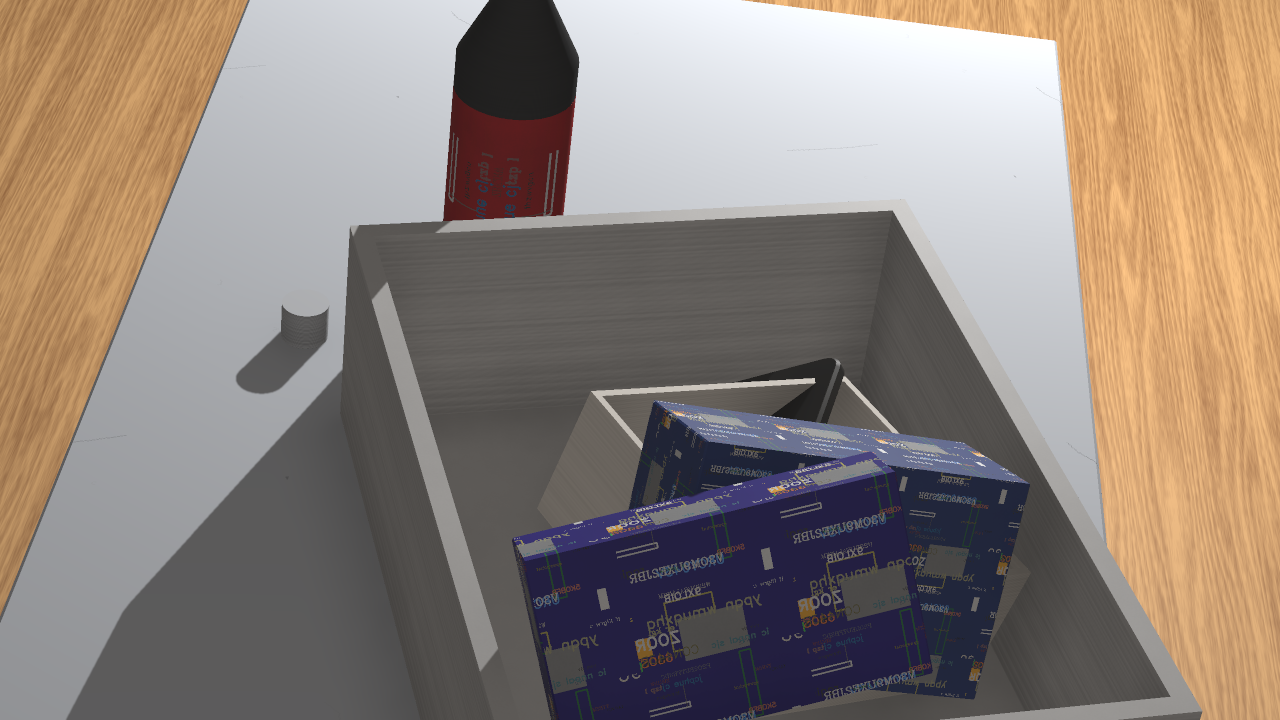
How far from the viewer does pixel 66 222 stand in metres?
2.73

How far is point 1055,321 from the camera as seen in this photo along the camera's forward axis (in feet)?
5.30

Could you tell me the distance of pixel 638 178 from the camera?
1.70 m

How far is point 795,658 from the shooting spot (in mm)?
1162

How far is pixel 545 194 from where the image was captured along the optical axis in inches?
60.39

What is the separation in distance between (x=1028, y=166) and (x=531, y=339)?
43.8 centimetres

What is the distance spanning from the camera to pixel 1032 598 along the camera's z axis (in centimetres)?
131.7

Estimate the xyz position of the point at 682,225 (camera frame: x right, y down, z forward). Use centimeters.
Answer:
(2.2, -7.0, 144.2)

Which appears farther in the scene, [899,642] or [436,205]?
[436,205]

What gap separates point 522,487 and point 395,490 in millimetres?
128

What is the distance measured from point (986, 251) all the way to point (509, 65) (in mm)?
349

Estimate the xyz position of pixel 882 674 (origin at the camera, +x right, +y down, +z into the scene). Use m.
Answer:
(0.103, 0.133, 1.170)

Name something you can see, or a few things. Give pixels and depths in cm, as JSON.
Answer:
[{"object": "box", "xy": [728, 599], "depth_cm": 115.2}]

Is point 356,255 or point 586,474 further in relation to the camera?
point 356,255

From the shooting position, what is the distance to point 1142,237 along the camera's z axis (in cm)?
291.3

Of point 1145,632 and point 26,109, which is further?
point 26,109

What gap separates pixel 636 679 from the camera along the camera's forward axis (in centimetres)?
115.1

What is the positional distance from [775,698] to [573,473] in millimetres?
185
